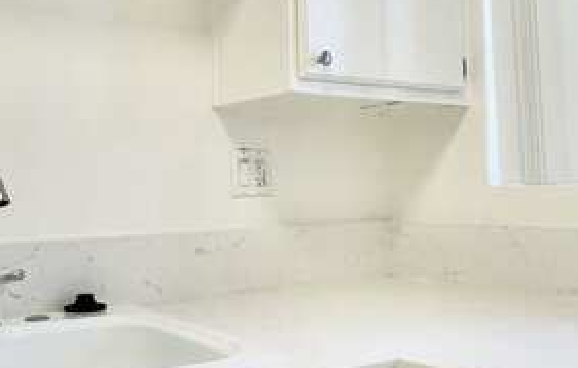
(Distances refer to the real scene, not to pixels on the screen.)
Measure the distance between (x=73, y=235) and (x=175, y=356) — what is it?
1.17 ft

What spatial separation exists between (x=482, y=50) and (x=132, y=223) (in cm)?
91

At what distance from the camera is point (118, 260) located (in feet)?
4.66

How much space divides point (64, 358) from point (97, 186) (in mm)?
361

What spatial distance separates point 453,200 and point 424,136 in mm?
185

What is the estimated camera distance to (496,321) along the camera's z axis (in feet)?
4.14

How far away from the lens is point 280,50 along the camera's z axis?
140 cm

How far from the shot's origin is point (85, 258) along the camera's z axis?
1.38m

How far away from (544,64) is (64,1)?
3.42 ft

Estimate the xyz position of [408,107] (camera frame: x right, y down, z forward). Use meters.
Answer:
(0.29, -0.19, 1.75)

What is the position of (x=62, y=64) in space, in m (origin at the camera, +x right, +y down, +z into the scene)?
(-0.46, -0.24, 1.38)

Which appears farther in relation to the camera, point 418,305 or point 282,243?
point 282,243

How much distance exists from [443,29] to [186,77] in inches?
23.5

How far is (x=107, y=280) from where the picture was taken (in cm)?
141

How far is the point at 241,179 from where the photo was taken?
5.35ft

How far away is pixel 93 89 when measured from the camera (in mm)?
1421

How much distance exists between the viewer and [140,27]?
58.8 inches

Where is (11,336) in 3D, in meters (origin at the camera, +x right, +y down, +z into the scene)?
(-0.47, 0.25, 1.15)

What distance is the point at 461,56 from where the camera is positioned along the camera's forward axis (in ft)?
5.43
